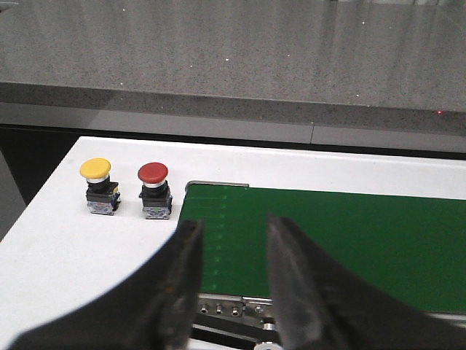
Is the yellow button at (96,168) more than 2 cm in width? Return JSON.

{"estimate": true}

The gripper's maximum opening is 7 cm. Is the red button at (153,173) too wide to go between the fingers? Return JSON.

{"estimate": false}

From the red button at (153,173) to the yellow button at (96,168): what is the 3D move in camera-relative left/right, up/down and forward/back? In centimetres, please. Use signs: + is left and up and forward. Return JSON.

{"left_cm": 7.5, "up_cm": 0.7, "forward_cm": 0.5}

